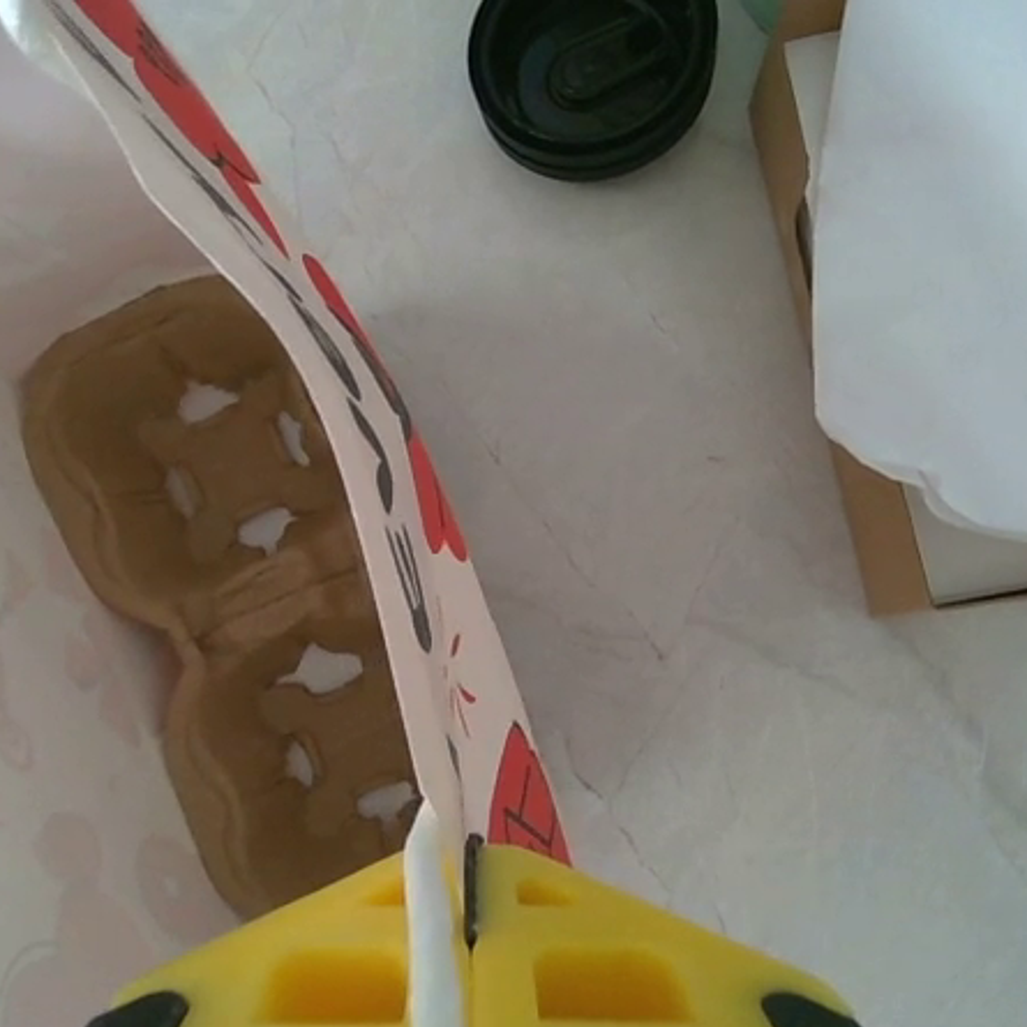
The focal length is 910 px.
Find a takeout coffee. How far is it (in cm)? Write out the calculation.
Position in the image: (596, 81)
Edges: (474, 91), (709, 91)
Size in pixels = 709 - 474 = 235 px
Physical size ≈ 8.6 cm
Distance from the camera = focal length · physical size / size in pixels = 910 · 8.6 / 235 = 33.3 cm
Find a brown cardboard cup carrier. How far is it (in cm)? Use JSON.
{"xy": [227, 601], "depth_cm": 31.4}
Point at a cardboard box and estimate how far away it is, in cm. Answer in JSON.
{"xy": [878, 566], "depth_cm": 30.5}
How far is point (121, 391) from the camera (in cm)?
31.6
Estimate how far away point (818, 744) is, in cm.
32.2
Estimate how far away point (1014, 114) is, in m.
0.289
